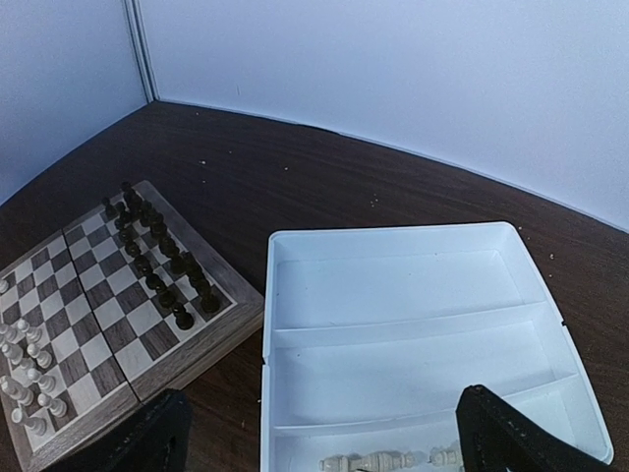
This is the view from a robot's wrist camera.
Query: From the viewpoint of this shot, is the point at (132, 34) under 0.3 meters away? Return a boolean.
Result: False
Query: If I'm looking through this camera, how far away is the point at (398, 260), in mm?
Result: 350 millimeters
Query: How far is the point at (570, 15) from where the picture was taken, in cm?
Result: 28.5 centimeters
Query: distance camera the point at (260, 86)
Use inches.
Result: 23.7 inches
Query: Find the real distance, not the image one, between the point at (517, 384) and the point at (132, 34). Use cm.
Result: 98.2 centimeters
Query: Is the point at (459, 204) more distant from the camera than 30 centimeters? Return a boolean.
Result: True
